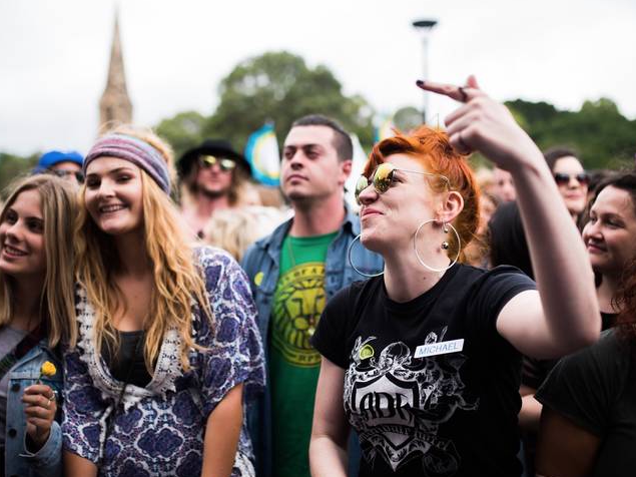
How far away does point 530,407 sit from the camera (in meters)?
2.65

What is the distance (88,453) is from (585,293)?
2.00 meters

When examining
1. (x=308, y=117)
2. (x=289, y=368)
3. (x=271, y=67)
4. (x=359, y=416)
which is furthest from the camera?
(x=271, y=67)

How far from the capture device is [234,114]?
5272 cm

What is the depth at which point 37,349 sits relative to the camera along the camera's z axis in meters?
2.84

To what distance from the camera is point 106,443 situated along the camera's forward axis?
2.62 metres

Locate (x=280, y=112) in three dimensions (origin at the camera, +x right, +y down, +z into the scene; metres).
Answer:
(-2.91, -9.88, 52.50)

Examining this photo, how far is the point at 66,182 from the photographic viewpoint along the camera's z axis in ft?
10.3

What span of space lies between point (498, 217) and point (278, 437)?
1652 millimetres

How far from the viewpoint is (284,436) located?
3.34 metres

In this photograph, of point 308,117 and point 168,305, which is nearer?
point 168,305

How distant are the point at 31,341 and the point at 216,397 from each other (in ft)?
2.91

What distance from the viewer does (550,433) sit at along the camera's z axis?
1983 mm

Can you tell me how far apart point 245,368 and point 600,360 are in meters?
1.35

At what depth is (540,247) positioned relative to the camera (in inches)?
57.0

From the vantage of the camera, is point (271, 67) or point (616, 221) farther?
point (271, 67)

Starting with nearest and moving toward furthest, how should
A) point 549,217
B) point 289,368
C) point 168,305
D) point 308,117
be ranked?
point 549,217 → point 168,305 → point 289,368 → point 308,117

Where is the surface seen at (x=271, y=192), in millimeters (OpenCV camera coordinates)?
(-610, -604, 8840)

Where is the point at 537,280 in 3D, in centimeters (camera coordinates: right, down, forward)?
(49, 9, 148)

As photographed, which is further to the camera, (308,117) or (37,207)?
(308,117)

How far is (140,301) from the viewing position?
2870mm

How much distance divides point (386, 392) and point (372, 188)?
2.19ft

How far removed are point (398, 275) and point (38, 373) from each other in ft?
5.29
